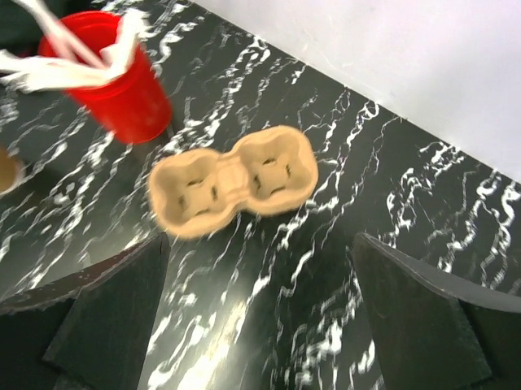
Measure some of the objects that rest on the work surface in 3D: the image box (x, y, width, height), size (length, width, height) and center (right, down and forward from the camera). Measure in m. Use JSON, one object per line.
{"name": "tan pulp tray", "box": [148, 126, 170, 112], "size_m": [0.214, 0.110, 0.080], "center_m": [-0.035, -0.011, 0.445]}

